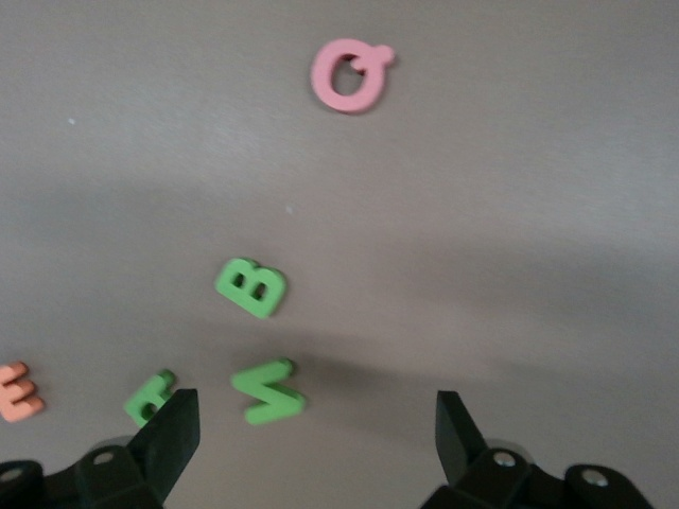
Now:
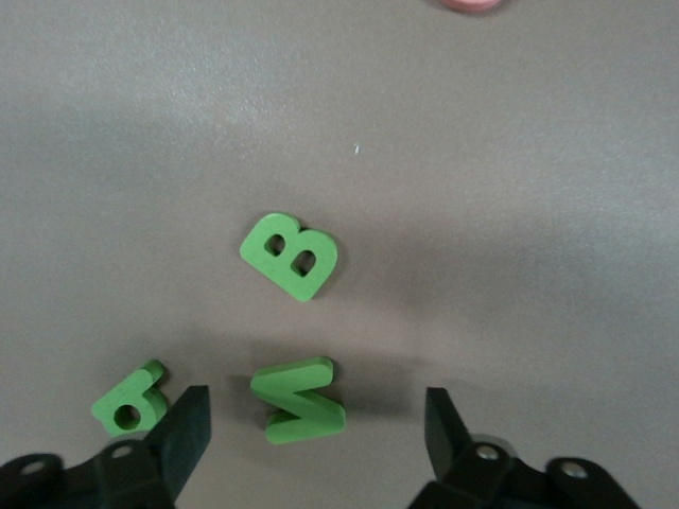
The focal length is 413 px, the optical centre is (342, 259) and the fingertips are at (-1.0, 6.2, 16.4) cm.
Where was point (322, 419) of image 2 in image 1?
[286, 404]
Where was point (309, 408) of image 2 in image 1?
[275, 396]
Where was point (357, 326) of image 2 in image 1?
[304, 333]
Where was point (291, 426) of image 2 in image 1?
[263, 410]
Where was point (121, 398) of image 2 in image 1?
[144, 398]
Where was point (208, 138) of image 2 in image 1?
[183, 208]
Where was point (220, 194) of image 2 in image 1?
[195, 247]
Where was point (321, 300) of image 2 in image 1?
[276, 317]
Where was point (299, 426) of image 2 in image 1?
[269, 410]
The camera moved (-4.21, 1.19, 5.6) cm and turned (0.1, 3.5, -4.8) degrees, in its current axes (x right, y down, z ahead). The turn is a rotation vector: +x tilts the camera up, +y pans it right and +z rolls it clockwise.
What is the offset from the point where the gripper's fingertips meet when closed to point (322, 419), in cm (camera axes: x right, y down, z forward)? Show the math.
Match in image 1: (286, 404)
Lens distortion: small
Without the rotation = (286, 404) rotated by (-0.1, -3.5, 4.8) degrees = (248, 400)
Parallax in x = 248 - 322 = -74 px
Pixels from centre = 248 - 342 = -94 px
Depth = (focal length * move right - pixels from centre * move ahead) / parallax = (413 * (-4.21) - (-94) * 5.6) / (-74) = (-1738.73 - (-526.4)) / (-74) = -1212.33 / (-74) = 16.4 cm
Right of the camera = (x - centre x) * depth / focal length = (322 - 342) * 16.4 / 413 = -0.8 cm
Down from the camera = (y - centre y) * depth / focal length = (419 - 259) * 16.4 / 413 = 6.4 cm
From the fingertips = (right, down, depth) - fingertips = (-0.8, 6.4, 16.4) - (-1.0, 6.2, 16.4) = (0.2, 0.2, 0.0) cm
Between the fingers? yes
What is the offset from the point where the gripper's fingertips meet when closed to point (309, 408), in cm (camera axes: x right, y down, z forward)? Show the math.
Match in image 1: (275, 396)
Lens distortion: small
Without the rotation = (275, 396) rotated by (-0.1, -3.5, 4.8) degrees = (237, 391)
Parallax in x = 237 - 309 = -72 px
Pixels from centre = 237 - 342 = -105 px
Depth = (focal length * move right - pixels from centre * move ahead) / parallax = (413 * (-4.21) - (-105) * 5.6) / (-72) = (-1738.73 - (-588)) / (-72) = -1150.73 / (-72) = 16.0 cm
Right of the camera = (x - centre x) * depth / focal length = (309 - 342) * 16.0 / 413 = -1.3 cm
Down from the camera = (y - centre y) * depth / focal length = (408 - 259) * 16.0 / 413 = 5.8 cm
From the fingertips = (right, down, depth) - fingertips = (-1.3, 5.8, 16.0) - (-1.0, 6.2, 16.4) = (-0.3, -0.4, -0.4) cm
Between the fingers? yes
